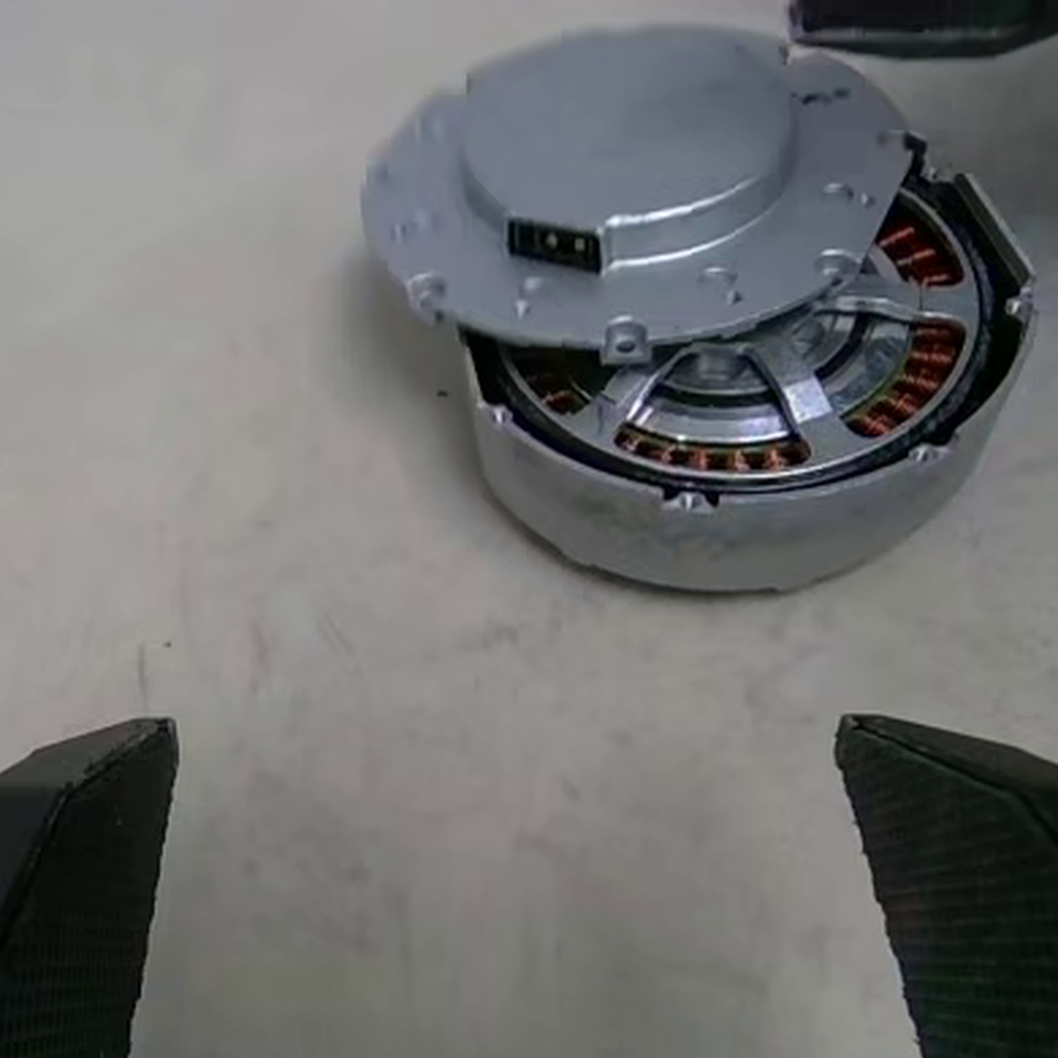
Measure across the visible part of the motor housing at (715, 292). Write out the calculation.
Actual span ≈ 8.5 cm
Edges: (475, 412), (951, 176)
Apparent span = √((951 - 475)² + (412 - 176)²) = 531 px
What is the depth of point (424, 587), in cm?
17.8
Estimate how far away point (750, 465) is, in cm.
15.2
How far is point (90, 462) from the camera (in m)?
0.20
